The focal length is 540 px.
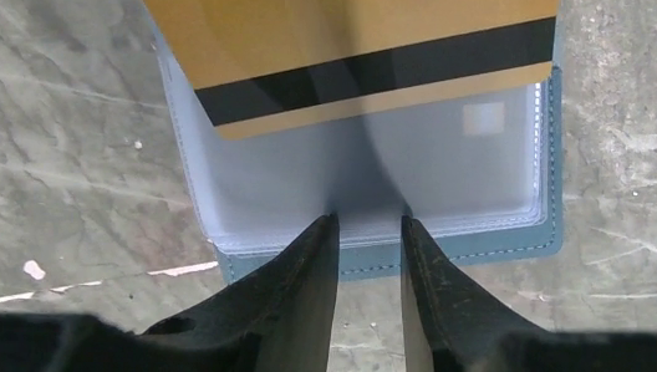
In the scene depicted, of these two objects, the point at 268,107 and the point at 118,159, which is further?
the point at 118,159

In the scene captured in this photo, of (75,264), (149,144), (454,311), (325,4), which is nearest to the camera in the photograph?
(454,311)

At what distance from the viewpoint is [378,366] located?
0.621ft

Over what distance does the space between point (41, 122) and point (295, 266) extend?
0.331ft

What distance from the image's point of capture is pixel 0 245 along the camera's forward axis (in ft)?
0.60

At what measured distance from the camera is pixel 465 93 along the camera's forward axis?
0.428 ft

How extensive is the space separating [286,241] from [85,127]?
0.07 meters

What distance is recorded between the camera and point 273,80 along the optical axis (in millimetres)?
126

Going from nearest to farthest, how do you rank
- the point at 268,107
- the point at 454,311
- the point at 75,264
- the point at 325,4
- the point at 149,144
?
the point at 454,311 < the point at 325,4 < the point at 268,107 < the point at 149,144 < the point at 75,264

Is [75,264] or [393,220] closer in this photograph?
[393,220]

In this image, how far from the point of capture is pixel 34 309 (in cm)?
19.4

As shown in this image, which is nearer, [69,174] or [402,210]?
[402,210]

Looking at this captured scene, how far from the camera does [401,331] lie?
0.18 m

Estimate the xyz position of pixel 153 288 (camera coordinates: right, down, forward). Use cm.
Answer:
(-5.6, 3.3, 18.4)

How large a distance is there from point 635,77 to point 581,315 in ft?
0.27

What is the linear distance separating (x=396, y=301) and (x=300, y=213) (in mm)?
49

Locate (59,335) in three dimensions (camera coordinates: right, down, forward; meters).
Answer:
(-0.017, 0.009, 0.036)

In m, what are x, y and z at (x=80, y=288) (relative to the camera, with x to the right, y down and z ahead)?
(-0.081, 0.033, 0.187)

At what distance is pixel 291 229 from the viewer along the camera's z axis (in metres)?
0.16

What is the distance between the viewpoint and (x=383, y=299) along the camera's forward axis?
0.18 metres

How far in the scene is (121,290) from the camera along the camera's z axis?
186 millimetres

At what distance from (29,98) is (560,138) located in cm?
15.1

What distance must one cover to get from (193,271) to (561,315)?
0.399ft
